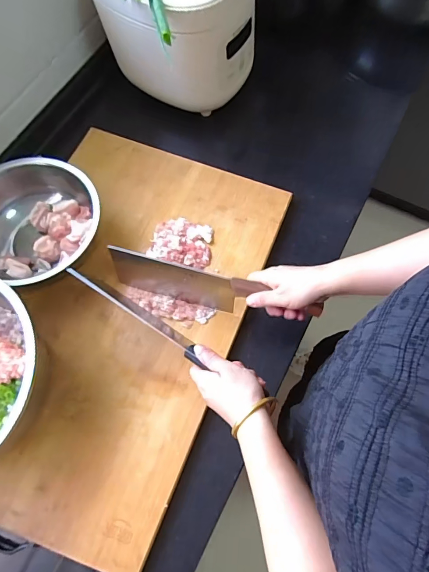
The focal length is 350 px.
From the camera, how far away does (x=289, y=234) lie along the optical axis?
0.605 m

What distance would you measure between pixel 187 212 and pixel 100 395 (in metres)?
0.313

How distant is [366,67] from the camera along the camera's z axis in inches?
32.12

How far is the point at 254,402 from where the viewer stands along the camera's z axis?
354 millimetres

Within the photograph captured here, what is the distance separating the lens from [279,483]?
30.9 centimetres

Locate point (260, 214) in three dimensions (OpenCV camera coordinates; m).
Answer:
(0.087, -0.114, 0.596)

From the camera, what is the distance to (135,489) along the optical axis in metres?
0.455

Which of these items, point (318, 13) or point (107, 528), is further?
point (318, 13)

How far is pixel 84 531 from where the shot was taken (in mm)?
441

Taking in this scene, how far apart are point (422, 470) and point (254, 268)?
1.371 ft

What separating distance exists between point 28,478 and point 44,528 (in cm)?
6.5

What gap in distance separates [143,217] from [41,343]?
0.813 feet

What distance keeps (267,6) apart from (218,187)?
42.4 cm

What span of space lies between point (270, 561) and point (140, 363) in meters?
0.308

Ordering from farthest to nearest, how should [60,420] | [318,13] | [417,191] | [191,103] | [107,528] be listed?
[417,191] > [318,13] > [191,103] > [60,420] > [107,528]

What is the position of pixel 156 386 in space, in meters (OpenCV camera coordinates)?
(-0.074, 0.147, 0.505)

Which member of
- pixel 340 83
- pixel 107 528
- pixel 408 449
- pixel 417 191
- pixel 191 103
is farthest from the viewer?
pixel 417 191

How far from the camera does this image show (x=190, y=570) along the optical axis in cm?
43.2

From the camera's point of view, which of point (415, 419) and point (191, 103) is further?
point (191, 103)

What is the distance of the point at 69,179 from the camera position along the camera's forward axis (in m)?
0.609

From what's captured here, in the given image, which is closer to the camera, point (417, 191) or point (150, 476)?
point (150, 476)

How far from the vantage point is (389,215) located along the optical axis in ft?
4.502

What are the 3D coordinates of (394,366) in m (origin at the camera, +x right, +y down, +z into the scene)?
(0.125, 0.056, 0.220)
